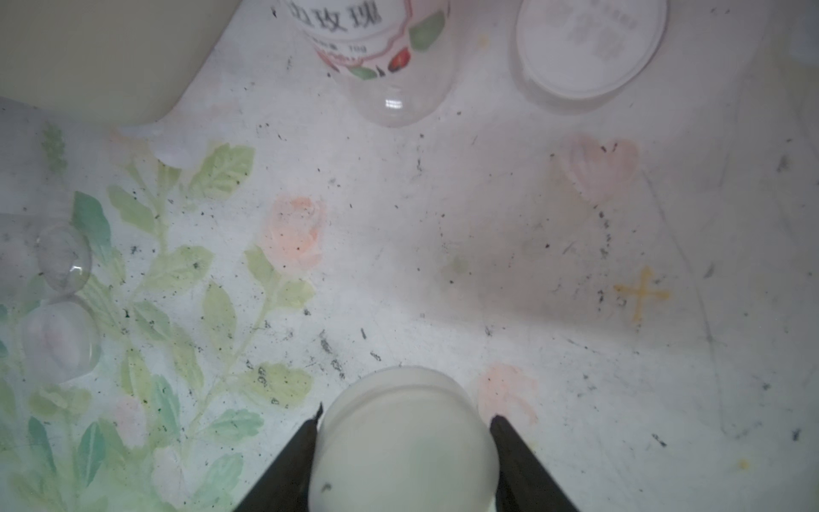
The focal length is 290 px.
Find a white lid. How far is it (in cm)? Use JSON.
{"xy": [587, 43], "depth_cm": 14.3}
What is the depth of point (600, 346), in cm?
15.9
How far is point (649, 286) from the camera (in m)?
0.15
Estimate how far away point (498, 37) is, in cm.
15.8
